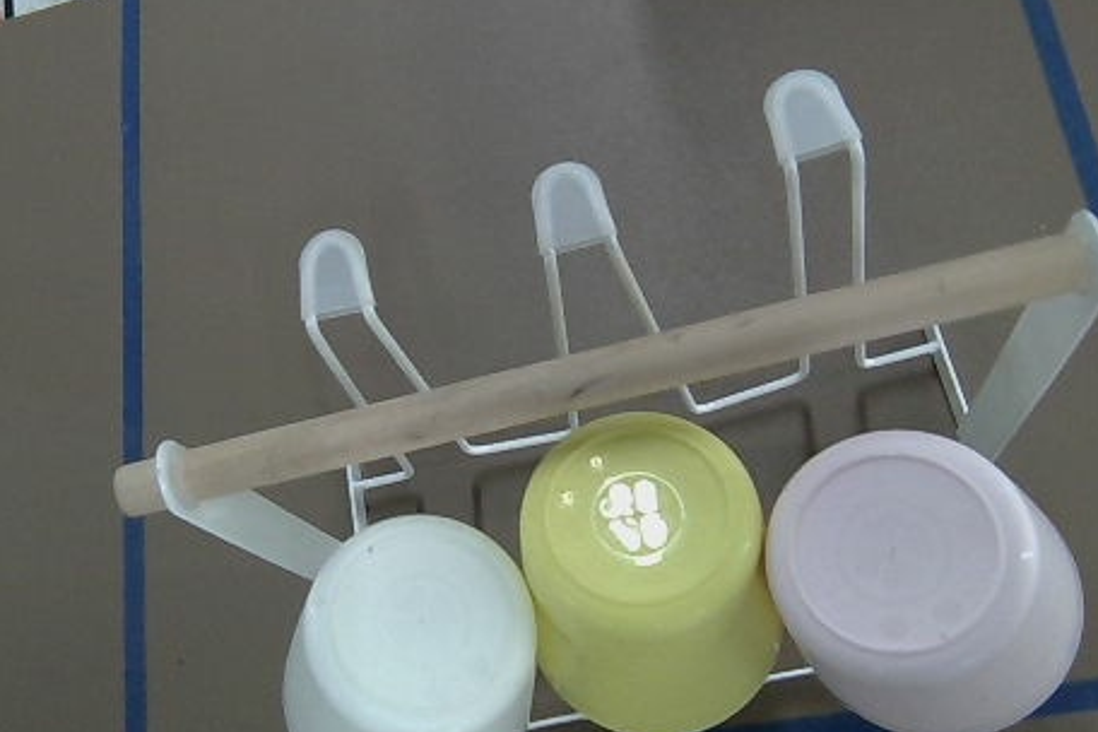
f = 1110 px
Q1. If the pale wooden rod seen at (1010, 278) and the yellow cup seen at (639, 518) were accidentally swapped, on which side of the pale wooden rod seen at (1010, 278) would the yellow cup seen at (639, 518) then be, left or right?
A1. right

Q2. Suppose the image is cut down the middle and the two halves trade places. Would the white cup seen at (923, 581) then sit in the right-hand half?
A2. no

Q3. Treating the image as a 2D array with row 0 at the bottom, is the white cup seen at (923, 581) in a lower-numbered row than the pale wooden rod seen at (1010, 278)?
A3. yes

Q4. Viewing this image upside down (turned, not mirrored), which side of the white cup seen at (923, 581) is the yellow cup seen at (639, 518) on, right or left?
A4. right

